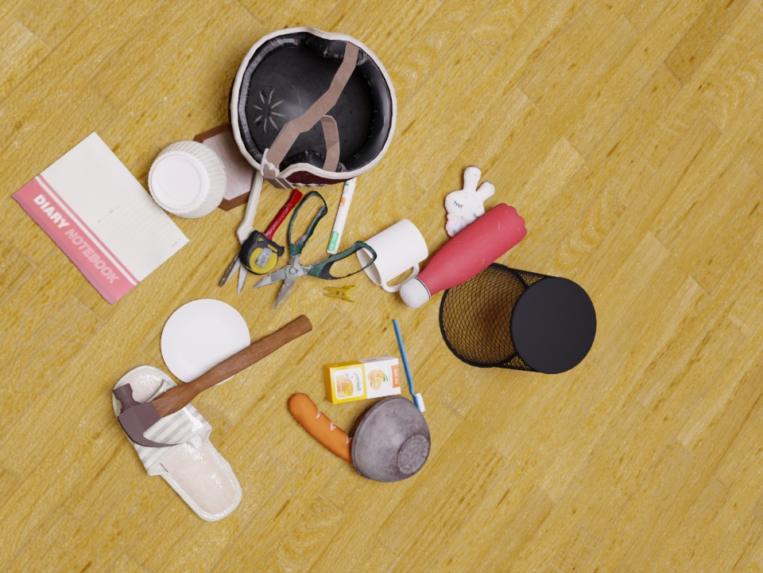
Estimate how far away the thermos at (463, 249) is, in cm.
119.0
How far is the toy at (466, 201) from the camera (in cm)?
123.0
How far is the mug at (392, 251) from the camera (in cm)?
118.5
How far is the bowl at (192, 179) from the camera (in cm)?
106.2
